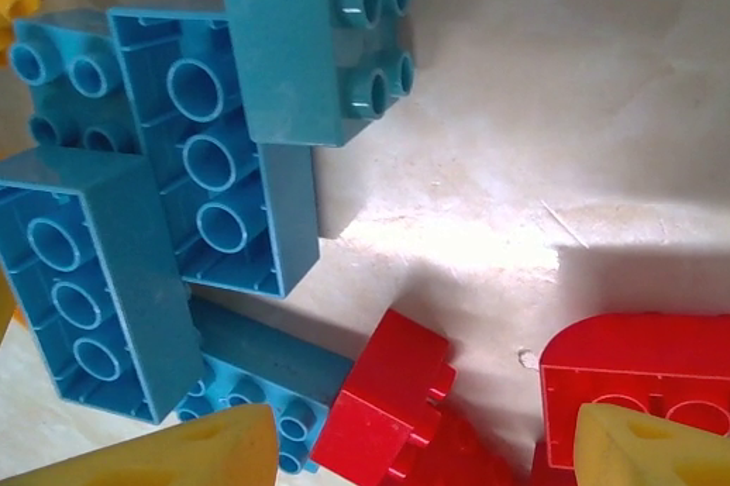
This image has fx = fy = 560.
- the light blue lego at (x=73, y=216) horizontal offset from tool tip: 7.4 centimetres to the left
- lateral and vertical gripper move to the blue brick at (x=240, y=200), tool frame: 4.1 centimetres to the left, 2.3 centimetres up
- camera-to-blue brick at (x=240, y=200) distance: 12.4 centimetres
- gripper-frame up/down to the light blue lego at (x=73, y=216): 2.3 centimetres up
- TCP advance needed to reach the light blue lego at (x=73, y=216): 3.6 centimetres
